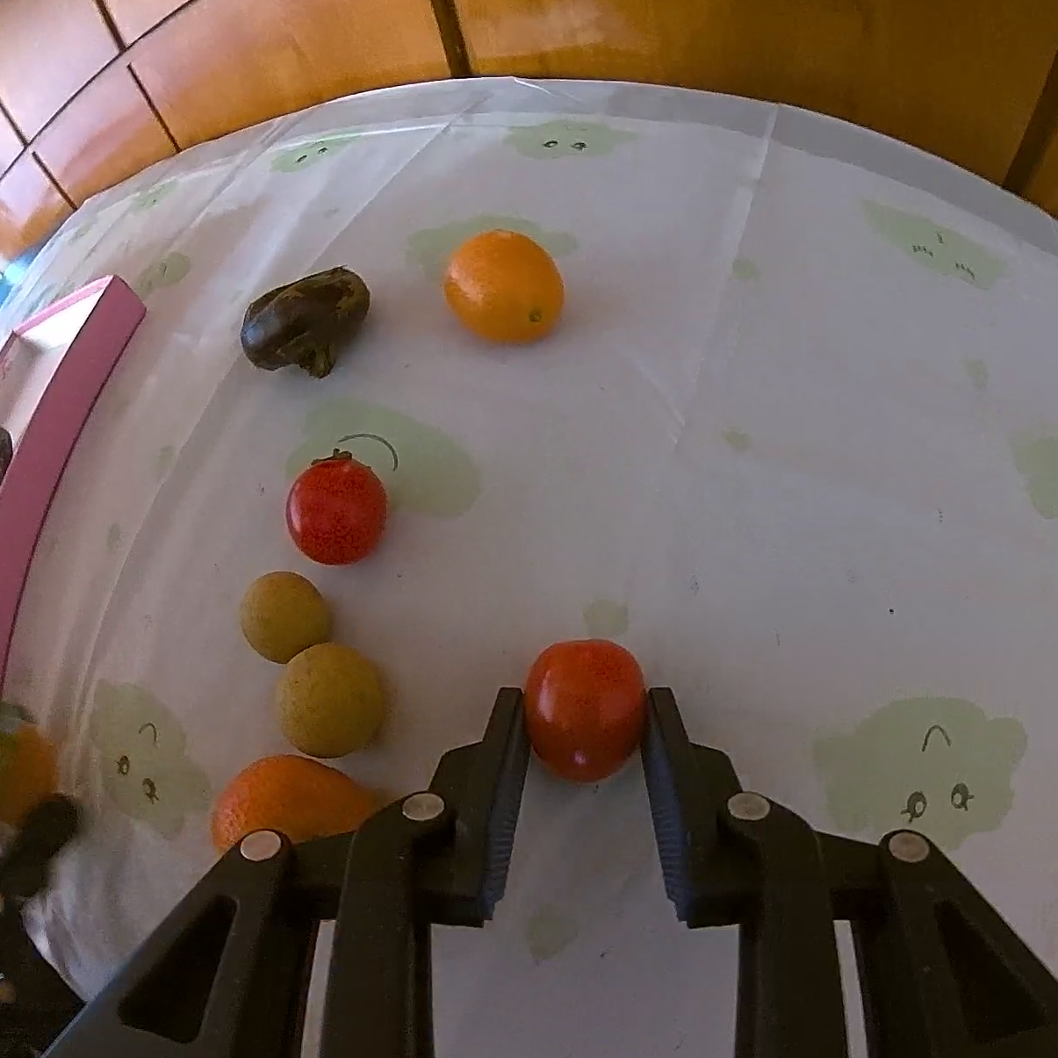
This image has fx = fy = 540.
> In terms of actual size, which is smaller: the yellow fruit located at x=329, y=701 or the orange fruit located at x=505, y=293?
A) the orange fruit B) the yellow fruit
B
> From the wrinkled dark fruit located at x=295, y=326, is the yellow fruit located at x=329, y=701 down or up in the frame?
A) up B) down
B
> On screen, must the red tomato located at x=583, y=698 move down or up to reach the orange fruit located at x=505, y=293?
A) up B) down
A
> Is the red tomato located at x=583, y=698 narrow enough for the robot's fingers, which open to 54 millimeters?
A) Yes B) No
A
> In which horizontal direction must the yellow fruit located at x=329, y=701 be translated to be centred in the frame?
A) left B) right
B
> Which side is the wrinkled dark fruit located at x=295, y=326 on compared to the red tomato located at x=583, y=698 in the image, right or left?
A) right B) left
B
